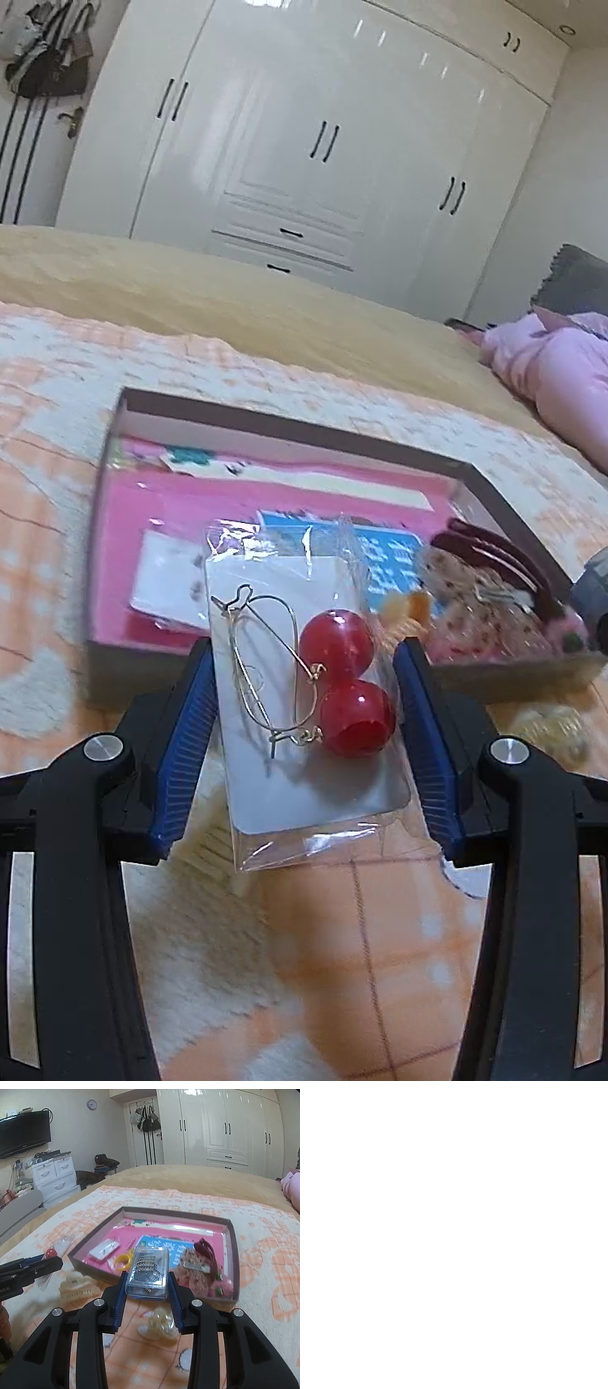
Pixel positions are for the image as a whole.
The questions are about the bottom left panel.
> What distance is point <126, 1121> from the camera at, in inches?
96.9 inches
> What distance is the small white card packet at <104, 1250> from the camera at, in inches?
11.2 inches
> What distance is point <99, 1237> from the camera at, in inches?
13.0 inches
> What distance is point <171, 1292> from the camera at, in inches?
3.7 inches
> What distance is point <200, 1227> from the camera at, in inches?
13.5 inches
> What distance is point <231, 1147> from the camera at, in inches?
68.9 inches
